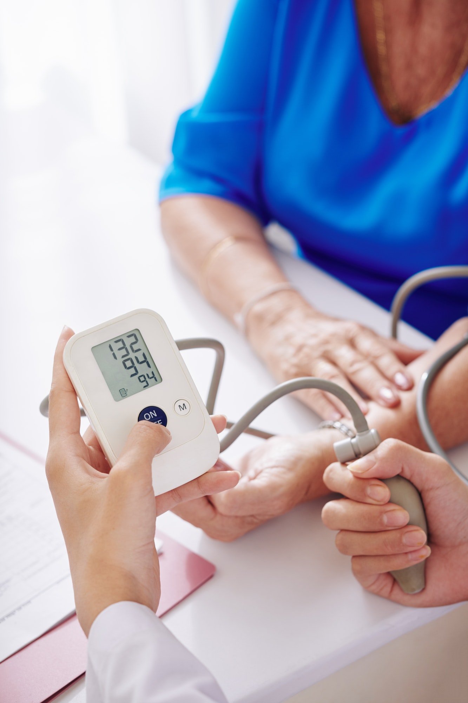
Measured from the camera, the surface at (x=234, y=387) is 79 centimetres away.
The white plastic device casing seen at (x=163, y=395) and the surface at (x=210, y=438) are 4 centimetres apart.
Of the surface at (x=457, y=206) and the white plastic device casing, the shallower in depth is the white plastic device casing.
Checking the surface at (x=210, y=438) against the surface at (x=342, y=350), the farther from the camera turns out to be the surface at (x=342, y=350).
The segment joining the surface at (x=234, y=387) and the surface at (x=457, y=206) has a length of 28 centimetres.
